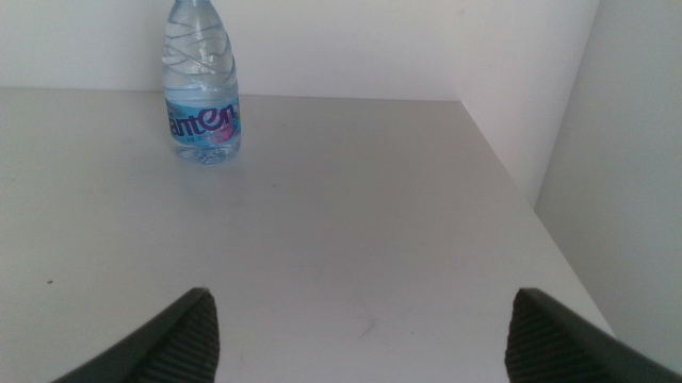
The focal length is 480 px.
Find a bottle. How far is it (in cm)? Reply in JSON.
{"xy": [199, 69], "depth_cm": 42.7}
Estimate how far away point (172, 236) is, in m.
0.376
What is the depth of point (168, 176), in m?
0.457
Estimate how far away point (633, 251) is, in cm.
53.4
